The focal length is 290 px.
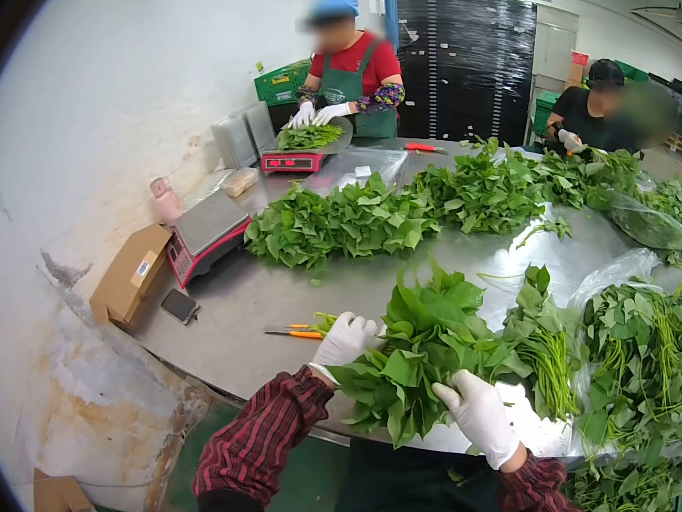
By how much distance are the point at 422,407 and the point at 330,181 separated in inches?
39.22

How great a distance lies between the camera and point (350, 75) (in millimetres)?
1174

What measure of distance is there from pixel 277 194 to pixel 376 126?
58.6cm

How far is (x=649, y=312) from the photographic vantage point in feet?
1.196

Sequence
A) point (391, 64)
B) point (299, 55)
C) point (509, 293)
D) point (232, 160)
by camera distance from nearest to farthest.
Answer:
1. point (509, 293)
2. point (391, 64)
3. point (232, 160)
4. point (299, 55)

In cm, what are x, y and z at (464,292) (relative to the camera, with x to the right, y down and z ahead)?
(18.8, 5.6, 41.6)

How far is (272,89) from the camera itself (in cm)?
162.0

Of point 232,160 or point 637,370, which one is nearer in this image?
point 637,370

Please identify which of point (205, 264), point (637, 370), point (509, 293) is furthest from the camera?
point (205, 264)

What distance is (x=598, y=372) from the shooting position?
0.398 meters

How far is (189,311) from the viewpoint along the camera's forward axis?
0.791 m

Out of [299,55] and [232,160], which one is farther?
[299,55]

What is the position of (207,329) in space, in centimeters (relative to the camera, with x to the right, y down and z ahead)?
(-37.7, 19.0, 72.9)

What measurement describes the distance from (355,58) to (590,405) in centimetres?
150.2

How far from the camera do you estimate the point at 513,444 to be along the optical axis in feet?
0.800

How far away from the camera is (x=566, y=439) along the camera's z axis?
1.152 ft

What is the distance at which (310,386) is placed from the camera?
38.3 centimetres

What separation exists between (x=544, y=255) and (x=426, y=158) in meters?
0.685

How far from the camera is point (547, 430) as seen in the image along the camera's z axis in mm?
382

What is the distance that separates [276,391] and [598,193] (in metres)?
1.197

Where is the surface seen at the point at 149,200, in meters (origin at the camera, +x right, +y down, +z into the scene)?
(-0.910, -0.263, 1.132)

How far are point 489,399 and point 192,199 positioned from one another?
4.687 ft
